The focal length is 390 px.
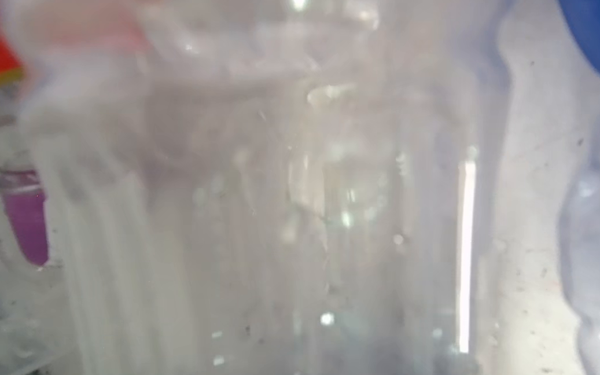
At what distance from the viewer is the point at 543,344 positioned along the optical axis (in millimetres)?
86

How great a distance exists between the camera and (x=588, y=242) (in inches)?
3.16

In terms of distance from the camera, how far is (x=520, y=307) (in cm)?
8.7

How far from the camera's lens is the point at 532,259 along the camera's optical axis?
8.4 cm

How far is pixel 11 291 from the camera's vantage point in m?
0.095

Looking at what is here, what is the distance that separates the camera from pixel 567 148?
79 mm

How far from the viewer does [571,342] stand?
8.4 cm

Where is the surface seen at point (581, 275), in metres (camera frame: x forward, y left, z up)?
(0.081, -0.060, -0.018)

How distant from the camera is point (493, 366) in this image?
0.090 metres

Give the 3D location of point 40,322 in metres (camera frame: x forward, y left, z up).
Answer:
(0.103, 0.067, -0.033)

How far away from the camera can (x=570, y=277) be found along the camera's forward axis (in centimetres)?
8.2
